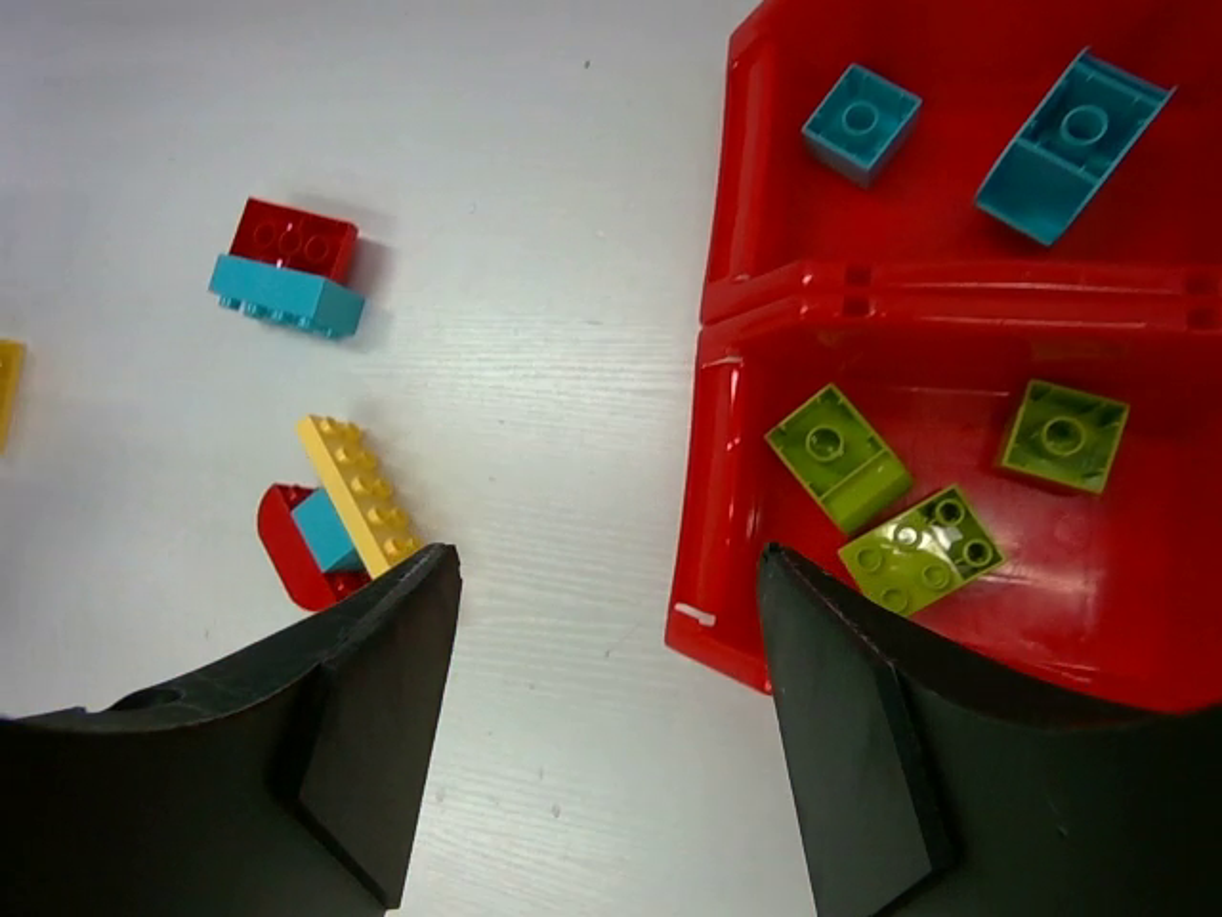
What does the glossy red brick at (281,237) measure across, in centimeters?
2.8cm
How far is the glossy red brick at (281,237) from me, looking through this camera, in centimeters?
35.6cm
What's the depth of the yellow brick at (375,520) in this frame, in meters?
0.318m
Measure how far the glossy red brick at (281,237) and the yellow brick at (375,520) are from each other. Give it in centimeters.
14.8cm
